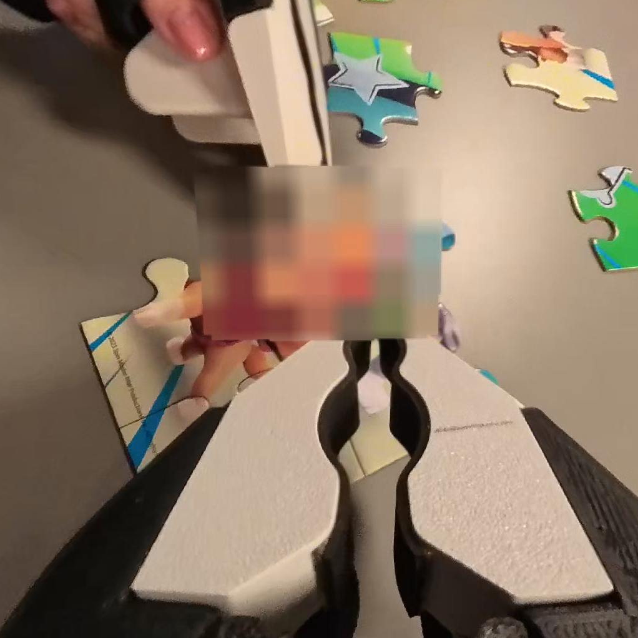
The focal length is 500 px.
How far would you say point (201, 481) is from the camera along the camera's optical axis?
0.082 m

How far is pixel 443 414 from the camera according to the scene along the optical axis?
91 mm

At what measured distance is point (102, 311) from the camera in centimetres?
17.9

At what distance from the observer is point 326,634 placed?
13.1 centimetres

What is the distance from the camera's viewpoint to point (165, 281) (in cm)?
18.5

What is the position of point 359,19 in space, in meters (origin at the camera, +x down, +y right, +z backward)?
(-0.153, 0.024, -0.274)

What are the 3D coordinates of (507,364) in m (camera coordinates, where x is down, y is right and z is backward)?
(0.017, 0.070, -0.176)

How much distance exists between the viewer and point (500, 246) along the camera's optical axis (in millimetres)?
203

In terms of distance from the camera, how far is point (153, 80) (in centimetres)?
18.1

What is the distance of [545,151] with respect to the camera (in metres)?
0.234

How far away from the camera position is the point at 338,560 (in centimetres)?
7.4
